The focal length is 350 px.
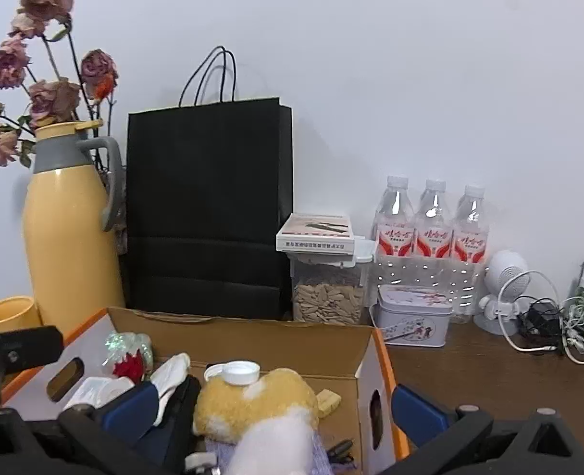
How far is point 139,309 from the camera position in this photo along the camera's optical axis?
564 millimetres

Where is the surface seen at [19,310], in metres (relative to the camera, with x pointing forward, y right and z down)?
(0.406, -0.400, 0.088)

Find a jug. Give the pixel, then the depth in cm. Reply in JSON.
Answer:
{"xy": [71, 242], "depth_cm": 40.3}

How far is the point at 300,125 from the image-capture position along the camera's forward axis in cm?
57.6

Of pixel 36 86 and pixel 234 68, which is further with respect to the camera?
pixel 234 68

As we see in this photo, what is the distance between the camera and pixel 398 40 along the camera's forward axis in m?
0.515

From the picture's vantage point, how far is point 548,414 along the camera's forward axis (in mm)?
69

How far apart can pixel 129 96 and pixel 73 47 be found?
21.7cm

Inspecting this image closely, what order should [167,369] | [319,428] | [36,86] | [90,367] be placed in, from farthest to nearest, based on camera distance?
[36,86]
[90,367]
[319,428]
[167,369]

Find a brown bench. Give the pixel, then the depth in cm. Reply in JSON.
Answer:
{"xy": [491, 387], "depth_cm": 37.0}

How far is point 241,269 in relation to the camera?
516 mm

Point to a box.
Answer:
(364, 353)

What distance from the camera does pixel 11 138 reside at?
0.438 metres

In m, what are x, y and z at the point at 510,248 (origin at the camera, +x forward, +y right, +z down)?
(0.554, 0.390, 0.003)

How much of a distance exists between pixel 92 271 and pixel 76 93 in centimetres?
27.8

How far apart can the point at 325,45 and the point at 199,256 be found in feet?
1.323

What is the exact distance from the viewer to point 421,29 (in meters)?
0.503

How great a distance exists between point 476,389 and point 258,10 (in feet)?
2.190

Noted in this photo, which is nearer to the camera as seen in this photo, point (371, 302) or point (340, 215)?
point (371, 302)

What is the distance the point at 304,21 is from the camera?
0.531 metres
